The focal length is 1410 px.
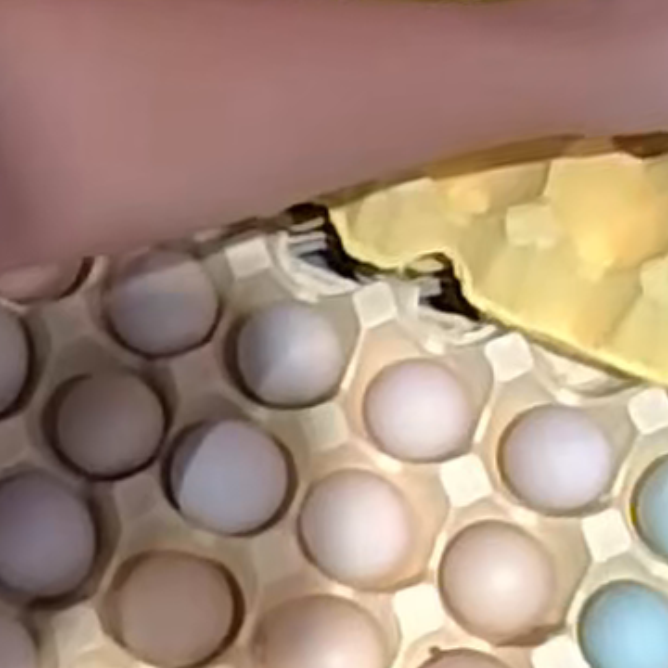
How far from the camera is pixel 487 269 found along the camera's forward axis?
0.497m

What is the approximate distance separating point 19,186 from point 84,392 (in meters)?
0.163

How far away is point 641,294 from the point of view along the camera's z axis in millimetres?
476

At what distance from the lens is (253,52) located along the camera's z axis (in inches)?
14.53

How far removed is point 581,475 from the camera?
1.564ft

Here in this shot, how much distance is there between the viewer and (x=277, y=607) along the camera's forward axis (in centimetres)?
47.1

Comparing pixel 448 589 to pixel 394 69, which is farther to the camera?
pixel 448 589

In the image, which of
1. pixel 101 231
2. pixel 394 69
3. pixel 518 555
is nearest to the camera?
pixel 101 231

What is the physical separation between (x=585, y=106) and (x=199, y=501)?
0.590 feet

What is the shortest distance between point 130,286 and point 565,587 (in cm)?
17.8

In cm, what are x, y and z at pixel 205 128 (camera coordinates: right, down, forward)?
(-3.3, -5.2, 35.5)

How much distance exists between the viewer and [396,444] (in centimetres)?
48.7

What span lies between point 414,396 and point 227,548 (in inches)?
3.23

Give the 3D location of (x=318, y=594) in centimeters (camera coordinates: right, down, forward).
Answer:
(-0.5, 8.6, 47.1)

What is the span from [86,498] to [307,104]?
17.3 cm

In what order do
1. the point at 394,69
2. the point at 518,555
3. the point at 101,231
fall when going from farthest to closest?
the point at 518,555 → the point at 394,69 → the point at 101,231

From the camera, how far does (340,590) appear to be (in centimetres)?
47.3

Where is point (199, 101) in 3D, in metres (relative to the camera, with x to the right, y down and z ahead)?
(-0.034, -0.059, 0.354)

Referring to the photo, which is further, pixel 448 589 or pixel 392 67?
pixel 448 589

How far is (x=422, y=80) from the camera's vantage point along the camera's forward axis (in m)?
0.397

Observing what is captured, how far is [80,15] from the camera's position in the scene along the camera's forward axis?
328mm

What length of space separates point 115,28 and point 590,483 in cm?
23.2

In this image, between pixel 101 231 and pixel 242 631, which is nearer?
pixel 101 231
